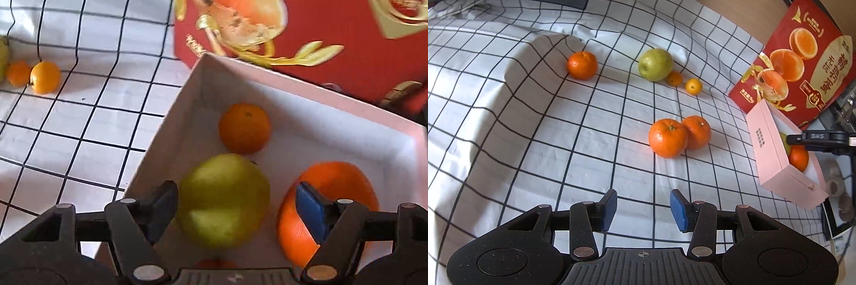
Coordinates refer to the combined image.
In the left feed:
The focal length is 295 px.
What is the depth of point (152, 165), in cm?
17.1
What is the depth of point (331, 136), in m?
0.25
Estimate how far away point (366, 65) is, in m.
0.20
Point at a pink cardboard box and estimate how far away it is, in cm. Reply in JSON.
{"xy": [409, 143], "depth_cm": 22.2}
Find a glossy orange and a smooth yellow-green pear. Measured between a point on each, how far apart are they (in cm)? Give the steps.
Glossy orange: at (343, 179), depth ~ 17.3 cm
Smooth yellow-green pear: at (223, 200), depth ~ 16.6 cm
Gap in the image plane ~ 7.5 cm
Depth gap = 17.3 - 16.6 = 0.7 cm
Straight-line distance = sqrt(gap in the image plane**2 + depth gap**2) = sqrt(7.5**2 + 0.7**2) = 7.5 cm
